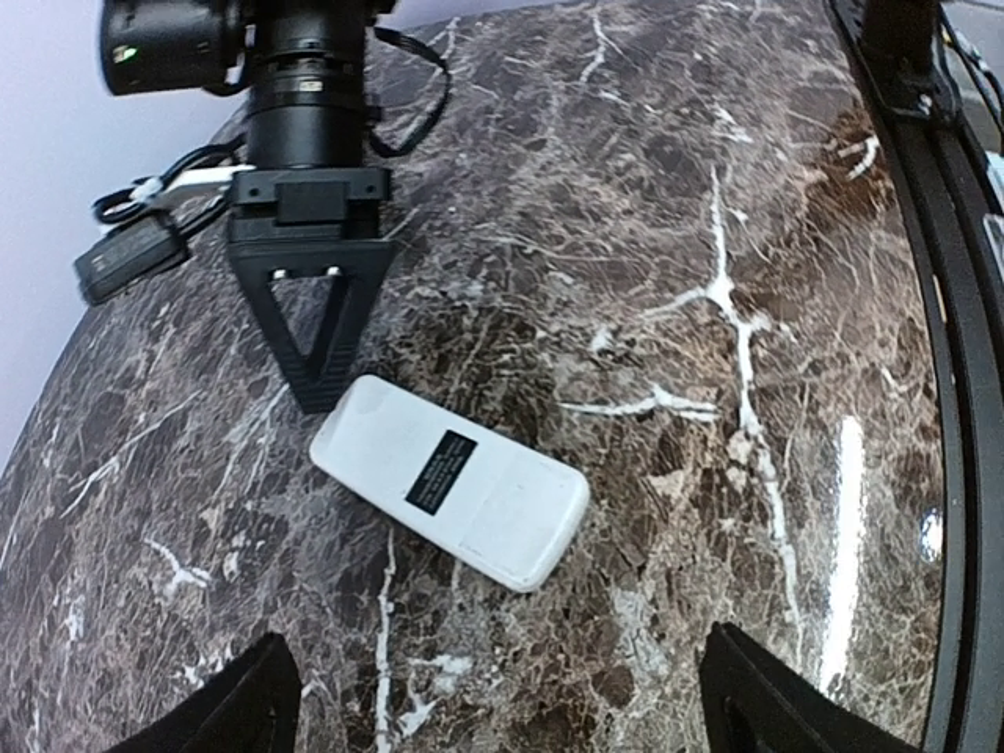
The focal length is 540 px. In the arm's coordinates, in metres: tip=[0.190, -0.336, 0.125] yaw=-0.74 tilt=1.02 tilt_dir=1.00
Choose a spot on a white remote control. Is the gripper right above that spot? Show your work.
White remote control: at (487, 498)
Where the gripper would land: (580, 674)
Gap right in the image ≈ -0.031 m
Gap up in the image ≈ 0.072 m
Image right, in the arm's axes = (cos(yaw), sin(yaw)) = (cos(-0.74), sin(-0.74)) = (0.738, -0.674)
Image up, in the arm's axes = (-sin(yaw), cos(yaw)) = (0.674, 0.738)
Move = gap right × image right + gap up × image up = -0.031 × (0.738, -0.674) + 0.072 × (0.674, 0.738) = (0.026, 0.074) m
Goal = tip + move = (0.190, -0.336) + (0.026, 0.074) = (0.216, -0.262) m
Length of the move = √(0.026² + 0.074²) = 0.078 m
Lined up (within 0.02 m)? 0.078 ≥ 0.02, so no
